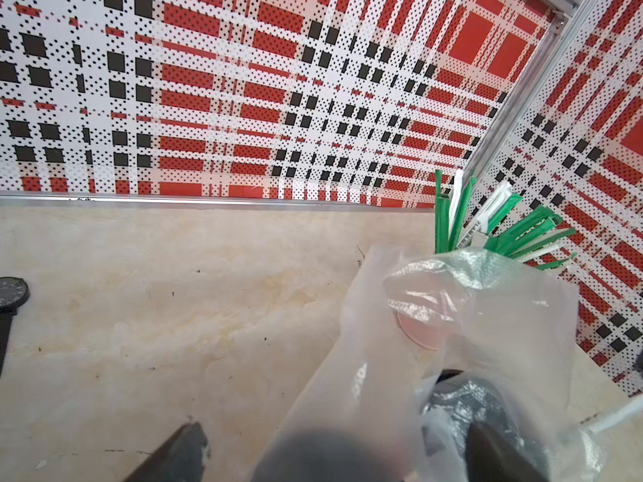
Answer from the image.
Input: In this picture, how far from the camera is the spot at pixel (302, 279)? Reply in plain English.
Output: The image puts the spot at pixel (302, 279) at a depth of 501 millimeters.
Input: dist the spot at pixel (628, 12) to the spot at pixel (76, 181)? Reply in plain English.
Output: The direct distance between the spot at pixel (628, 12) and the spot at pixel (76, 181) works out to 965 millimeters.
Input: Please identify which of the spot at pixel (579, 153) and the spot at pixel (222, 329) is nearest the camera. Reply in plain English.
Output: When the spot at pixel (579, 153) and the spot at pixel (222, 329) are compared by distance to the camera, the closer is the spot at pixel (222, 329).
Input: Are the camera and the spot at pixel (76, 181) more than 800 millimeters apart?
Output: no
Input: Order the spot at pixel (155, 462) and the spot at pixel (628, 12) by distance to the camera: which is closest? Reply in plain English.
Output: Of the two, the spot at pixel (155, 462) and the spot at pixel (628, 12), the one nearest the camera is the spot at pixel (155, 462).
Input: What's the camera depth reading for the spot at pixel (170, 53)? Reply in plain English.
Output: The spot at pixel (170, 53) has a depth from the camera of 459 millimeters.
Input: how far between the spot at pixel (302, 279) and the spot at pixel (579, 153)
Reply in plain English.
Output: Straight-line distance, the spot at pixel (302, 279) to the spot at pixel (579, 153): 605 millimeters.
